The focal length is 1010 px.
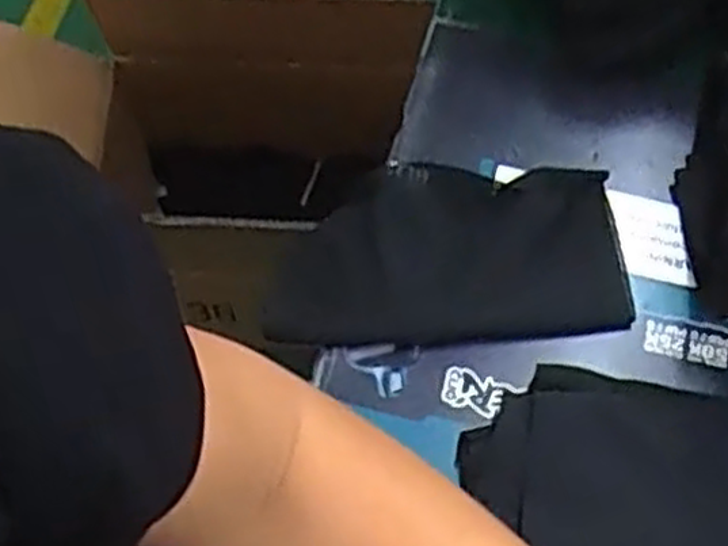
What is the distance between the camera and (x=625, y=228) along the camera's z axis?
1.541 ft

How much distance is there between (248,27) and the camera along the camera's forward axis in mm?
1046

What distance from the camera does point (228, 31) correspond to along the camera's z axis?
105.7 cm

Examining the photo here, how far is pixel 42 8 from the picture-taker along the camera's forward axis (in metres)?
1.47

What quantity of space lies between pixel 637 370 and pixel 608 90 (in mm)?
144

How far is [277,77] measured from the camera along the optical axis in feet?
3.67

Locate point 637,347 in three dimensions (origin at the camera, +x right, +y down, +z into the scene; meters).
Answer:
(0.125, 0.034, 0.449)

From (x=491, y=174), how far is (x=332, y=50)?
62.1 centimetres

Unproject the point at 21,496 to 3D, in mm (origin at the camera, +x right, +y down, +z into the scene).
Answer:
(-73, 49, 223)

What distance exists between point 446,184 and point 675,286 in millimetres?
117

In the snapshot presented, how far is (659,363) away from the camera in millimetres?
444

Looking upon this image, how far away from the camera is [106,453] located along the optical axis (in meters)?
0.25

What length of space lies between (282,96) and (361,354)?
732 millimetres

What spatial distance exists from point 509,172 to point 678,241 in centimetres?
8.7

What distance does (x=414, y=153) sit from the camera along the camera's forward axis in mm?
491

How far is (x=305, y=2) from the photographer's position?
3.280 feet

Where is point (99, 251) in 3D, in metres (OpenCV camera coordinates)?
(-0.069, -0.005, 0.279)
